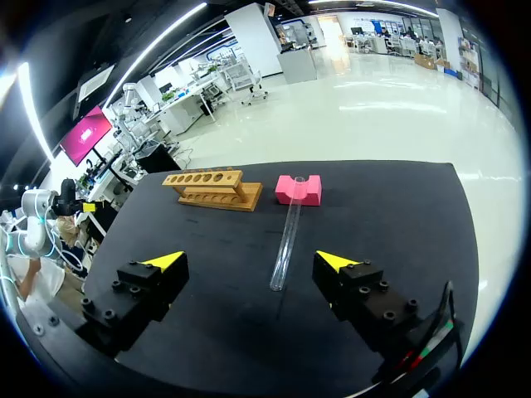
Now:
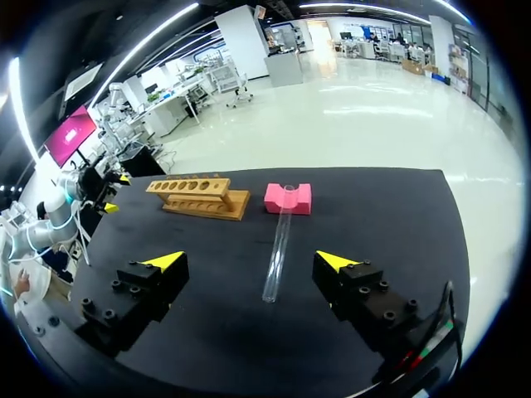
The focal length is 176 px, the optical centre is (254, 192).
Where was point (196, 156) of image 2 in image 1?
[212, 153]
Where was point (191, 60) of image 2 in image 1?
[204, 58]
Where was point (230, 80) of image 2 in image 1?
[244, 77]
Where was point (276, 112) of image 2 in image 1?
[291, 109]
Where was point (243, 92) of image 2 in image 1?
[258, 89]
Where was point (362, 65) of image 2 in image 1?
[375, 60]
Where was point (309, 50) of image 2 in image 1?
[321, 47]
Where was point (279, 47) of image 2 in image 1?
[291, 44]
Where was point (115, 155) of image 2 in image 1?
[131, 153]
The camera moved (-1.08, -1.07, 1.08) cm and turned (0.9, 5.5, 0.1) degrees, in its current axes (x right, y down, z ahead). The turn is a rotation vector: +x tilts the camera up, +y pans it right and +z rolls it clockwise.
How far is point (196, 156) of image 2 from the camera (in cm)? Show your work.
Same point in image 1: (212, 153)
Lens distortion: small
Without the rotation = (212, 153) rotated by (-0.9, -5.5, -0.1) degrees = (194, 155)
Parallax in x = 194 - 196 = -2 px, too small to triangulate
Estimated depth ≈ 224.8 cm
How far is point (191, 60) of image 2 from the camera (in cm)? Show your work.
Same point in image 1: (204, 58)
Lens distortion: too large to triangulate
Estimated depth ≈ 468.6 cm
